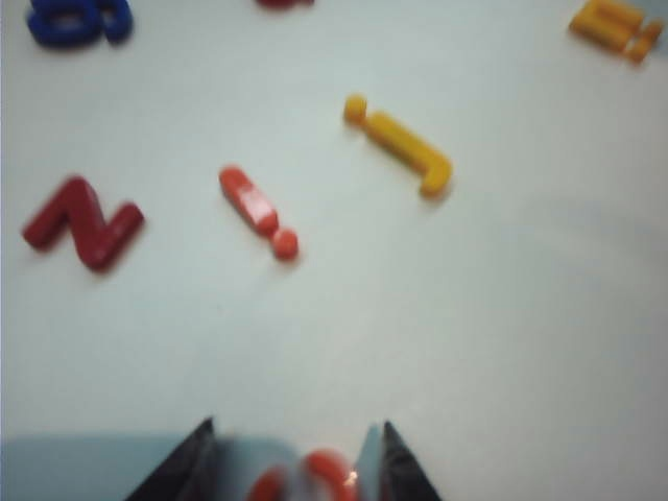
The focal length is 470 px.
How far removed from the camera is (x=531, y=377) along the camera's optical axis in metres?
0.12

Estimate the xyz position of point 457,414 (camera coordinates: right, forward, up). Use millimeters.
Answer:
(27, 113, -39)

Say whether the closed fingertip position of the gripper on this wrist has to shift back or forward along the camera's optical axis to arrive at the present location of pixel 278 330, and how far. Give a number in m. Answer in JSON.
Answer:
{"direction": "forward", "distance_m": 0.024}

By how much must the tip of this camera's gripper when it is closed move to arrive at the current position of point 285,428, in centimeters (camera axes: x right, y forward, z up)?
(-0.4, 1.4, -0.3)

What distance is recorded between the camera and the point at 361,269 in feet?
0.42

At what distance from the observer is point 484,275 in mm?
130

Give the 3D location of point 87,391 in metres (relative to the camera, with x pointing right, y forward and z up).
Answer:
(-0.059, 0.109, -0.032)

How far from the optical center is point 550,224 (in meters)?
0.14

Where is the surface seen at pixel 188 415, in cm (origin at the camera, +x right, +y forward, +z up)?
(-3.5, 10.9, -3.7)

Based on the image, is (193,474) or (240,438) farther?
(240,438)

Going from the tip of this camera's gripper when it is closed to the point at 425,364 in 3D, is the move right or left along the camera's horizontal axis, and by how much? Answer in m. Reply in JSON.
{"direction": "right", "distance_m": 0.030}

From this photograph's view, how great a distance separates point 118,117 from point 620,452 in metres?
0.16

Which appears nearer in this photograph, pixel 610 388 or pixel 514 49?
pixel 610 388

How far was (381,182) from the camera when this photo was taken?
141 millimetres

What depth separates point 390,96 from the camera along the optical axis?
15.6cm

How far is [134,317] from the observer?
117mm

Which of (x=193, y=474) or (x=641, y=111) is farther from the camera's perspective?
(x=641, y=111)

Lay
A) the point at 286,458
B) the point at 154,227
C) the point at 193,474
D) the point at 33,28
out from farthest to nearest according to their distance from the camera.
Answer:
the point at 33,28
the point at 154,227
the point at 286,458
the point at 193,474

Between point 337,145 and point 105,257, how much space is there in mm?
72

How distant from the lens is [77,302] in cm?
11.8

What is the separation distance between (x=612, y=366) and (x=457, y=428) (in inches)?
1.75

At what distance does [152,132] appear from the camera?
143 mm

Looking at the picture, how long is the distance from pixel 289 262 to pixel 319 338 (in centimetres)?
2.2

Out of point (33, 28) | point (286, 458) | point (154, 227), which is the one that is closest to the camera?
point (286, 458)

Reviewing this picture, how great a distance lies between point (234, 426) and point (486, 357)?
0.06 metres

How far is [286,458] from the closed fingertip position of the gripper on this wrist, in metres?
0.01
